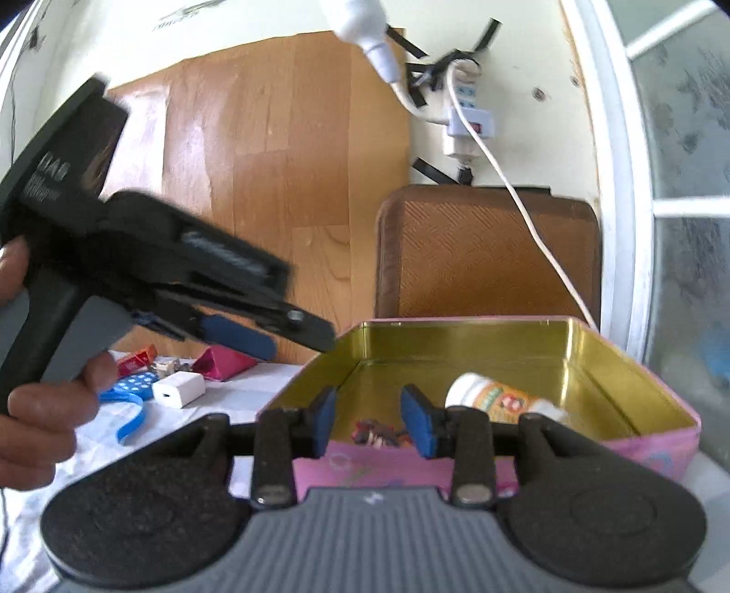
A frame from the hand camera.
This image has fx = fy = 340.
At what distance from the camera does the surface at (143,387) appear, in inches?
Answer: 14.1 inches
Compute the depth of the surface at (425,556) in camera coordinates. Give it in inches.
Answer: 1.6 inches
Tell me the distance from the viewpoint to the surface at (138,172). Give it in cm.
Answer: 46.8 centimeters
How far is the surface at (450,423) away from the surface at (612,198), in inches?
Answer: 20.9 inches
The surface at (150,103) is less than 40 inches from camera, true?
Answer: Yes
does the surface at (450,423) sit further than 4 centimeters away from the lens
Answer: Yes
